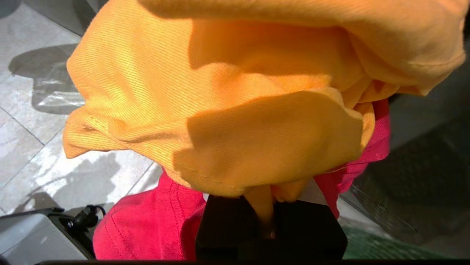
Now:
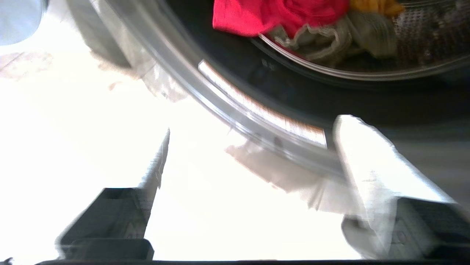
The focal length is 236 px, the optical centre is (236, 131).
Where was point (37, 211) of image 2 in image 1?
[47, 170]
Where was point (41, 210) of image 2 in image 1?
[50, 170]
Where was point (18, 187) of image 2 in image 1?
[32, 153]
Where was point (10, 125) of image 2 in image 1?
[28, 105]
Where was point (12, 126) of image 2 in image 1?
[29, 106]
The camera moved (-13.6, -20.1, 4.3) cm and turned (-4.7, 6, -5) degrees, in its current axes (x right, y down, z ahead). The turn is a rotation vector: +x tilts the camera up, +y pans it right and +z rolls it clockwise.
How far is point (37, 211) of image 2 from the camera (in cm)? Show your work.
In image 1: (47, 170)
Lens distortion: small
Without the rotation = (47, 170) rotated by (4.7, -6, 5) degrees = (2, 134)
Parallax in y = 134 - 211 = -77 px
Pixels from centre = 134 - 131 = 3 px
Depth = (focal length * move down - pixels from centre * move ahead) / parallax = (236 * (-20.1) - 3 * 4.3) / (-77) = (-4743.6 - 12.9) / (-77) = -4756.5 / (-77) = 61.8 cm
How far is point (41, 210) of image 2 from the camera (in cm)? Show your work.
In image 1: (50, 170)
Lens distortion: small
Without the rotation = (50, 170) rotated by (4.7, -6, 5) degrees = (6, 134)
Parallax in y = 134 - 210 = -76 px
Pixels from centre = 134 - 131 = 3 px
Depth = (focal length * move down - pixels from centre * move ahead) / parallax = (236 * (-20.1) - 3 * 4.3) / (-76) = (-4743.6 - 12.9) / (-76) = -4756.5 / (-76) = 62.6 cm
